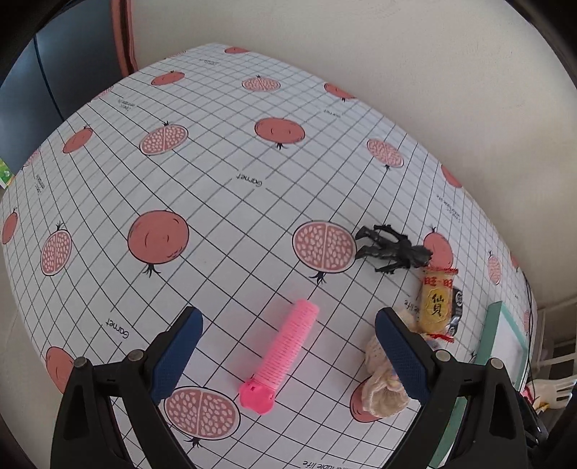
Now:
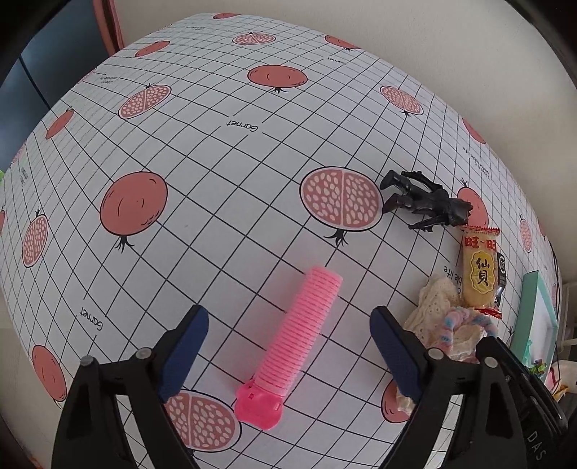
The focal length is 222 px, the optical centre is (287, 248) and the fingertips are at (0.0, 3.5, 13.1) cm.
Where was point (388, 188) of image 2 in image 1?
[361, 239]
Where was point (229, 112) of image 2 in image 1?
[239, 165]
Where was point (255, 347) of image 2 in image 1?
[255, 355]
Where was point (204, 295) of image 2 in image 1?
[218, 315]
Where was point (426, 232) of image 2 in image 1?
[389, 274]
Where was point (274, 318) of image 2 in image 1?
[269, 334]
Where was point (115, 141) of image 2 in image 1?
[138, 176]
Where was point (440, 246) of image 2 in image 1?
[402, 284]
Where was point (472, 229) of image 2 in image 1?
[433, 270]
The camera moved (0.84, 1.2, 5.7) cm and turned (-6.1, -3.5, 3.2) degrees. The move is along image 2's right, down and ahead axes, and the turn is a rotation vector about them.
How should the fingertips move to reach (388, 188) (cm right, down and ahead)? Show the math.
Same point in image 1: (361, 239)
Lens distortion: too large to triangulate
Depth ≈ 18.3 cm
Right of the camera ≈ 9.2 cm
Down from the camera ≈ -5.4 cm
From the fingertips = (right, down, depth) − fingertips = (9.2, -5.4, 18.3) − (0.0, 3.5, 13.1) = (9.2, -8.9, 5.2) cm
Would the fingertips close on that exact spot? no
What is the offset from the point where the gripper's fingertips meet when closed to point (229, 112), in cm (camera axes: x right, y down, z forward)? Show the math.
Same point in image 1: (239, 165)
Lens distortion: too large to triangulate
Depth ≈ 18.5 cm
Right of the camera ≈ -5.7 cm
Down from the camera ≈ -13.5 cm
From the fingertips = (right, down, depth) − fingertips = (-5.7, -13.5, 18.5) − (0.0, 3.5, 13.1) = (-5.7, -17.0, 5.4) cm
Would the fingertips close on that exact spot? no
